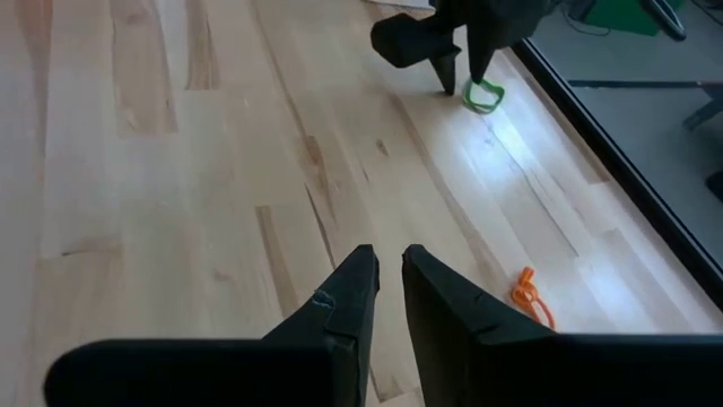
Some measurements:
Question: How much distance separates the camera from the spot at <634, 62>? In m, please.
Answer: The depth is 2.684 m.

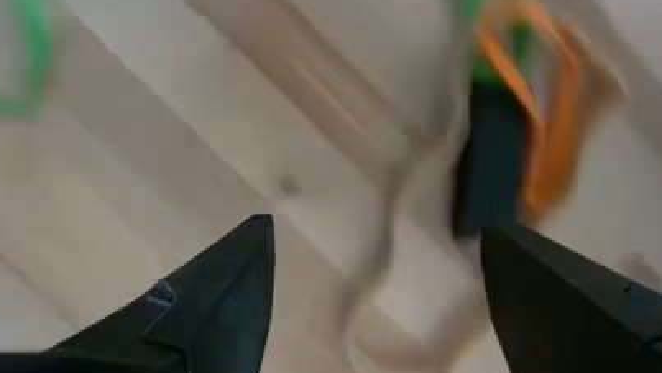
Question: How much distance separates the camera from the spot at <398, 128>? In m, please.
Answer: The depth is 0.191 m.

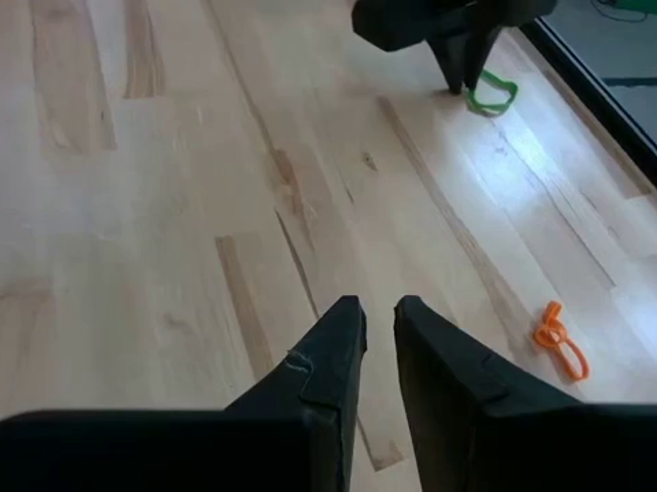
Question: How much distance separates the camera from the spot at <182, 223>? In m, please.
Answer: The depth is 0.276 m.

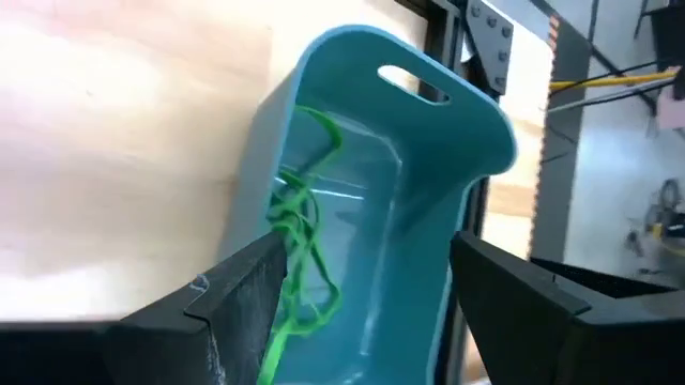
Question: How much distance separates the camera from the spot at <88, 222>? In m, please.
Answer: The depth is 0.156 m.

